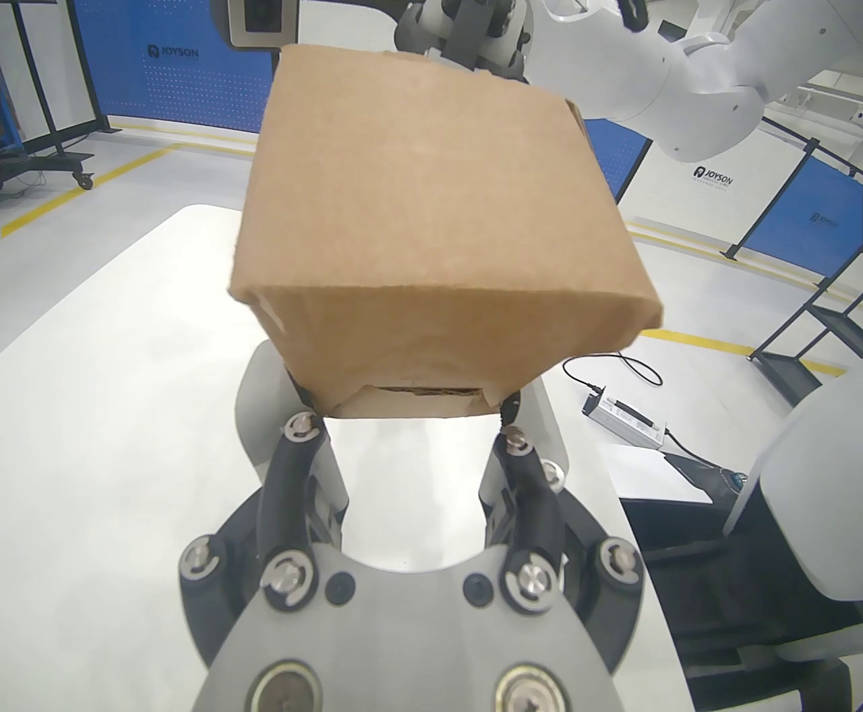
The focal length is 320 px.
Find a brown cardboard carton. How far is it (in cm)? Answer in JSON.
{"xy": [433, 243], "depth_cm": 5.8}
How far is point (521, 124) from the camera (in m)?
0.072
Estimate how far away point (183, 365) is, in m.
0.304
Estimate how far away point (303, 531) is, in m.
0.068
